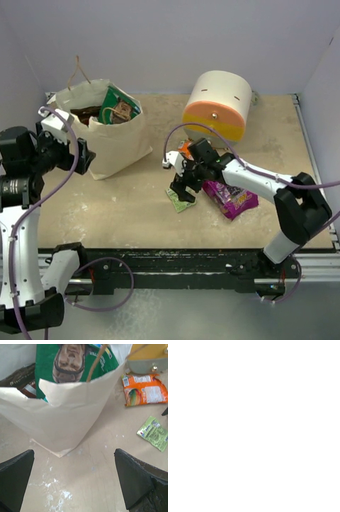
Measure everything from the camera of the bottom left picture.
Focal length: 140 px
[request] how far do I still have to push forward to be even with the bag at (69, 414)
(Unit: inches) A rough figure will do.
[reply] Something like 4 in.
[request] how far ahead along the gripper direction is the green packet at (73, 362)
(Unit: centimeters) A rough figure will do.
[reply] About 24 cm along the axis.
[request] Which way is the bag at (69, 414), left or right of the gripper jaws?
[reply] left
